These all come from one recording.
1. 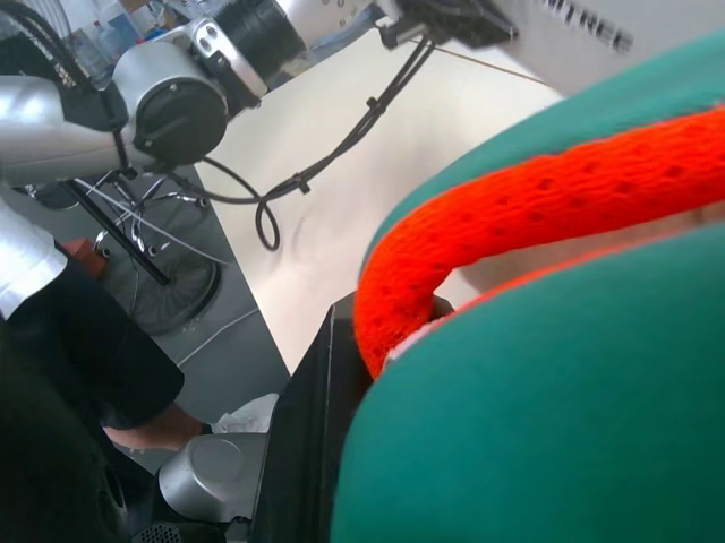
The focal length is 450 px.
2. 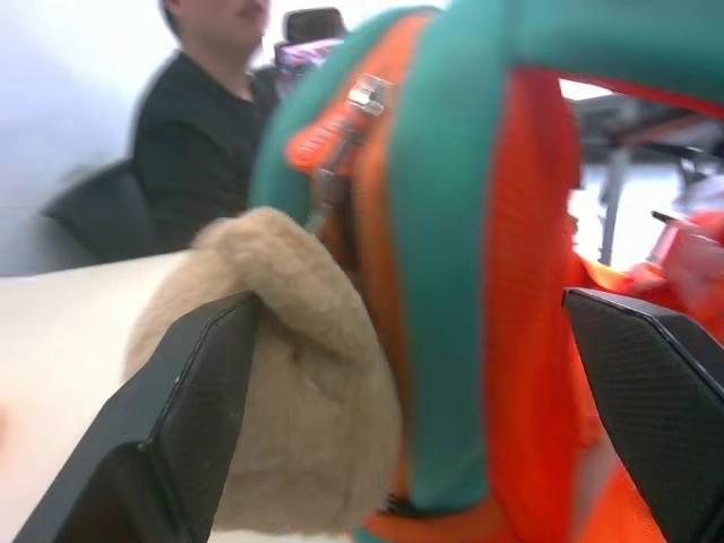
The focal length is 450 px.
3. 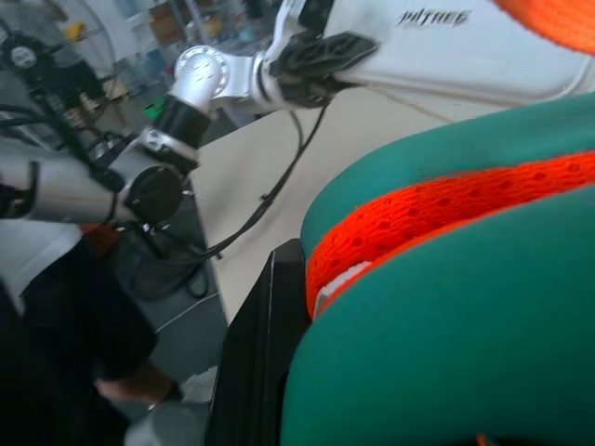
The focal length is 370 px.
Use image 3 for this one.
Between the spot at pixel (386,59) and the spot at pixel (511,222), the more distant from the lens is the spot at pixel (386,59).
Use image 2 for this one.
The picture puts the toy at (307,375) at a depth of 9.6 cm.
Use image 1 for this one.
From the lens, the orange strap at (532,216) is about 6.0 cm away.
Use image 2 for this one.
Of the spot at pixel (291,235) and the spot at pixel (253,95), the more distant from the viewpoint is the spot at pixel (253,95).
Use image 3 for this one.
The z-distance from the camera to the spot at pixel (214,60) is 34.7 cm.
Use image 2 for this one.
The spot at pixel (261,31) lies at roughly 80.1 cm from the camera.
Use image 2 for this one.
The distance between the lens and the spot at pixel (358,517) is 10.7 cm.
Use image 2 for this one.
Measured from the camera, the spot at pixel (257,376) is 9.2 cm away.
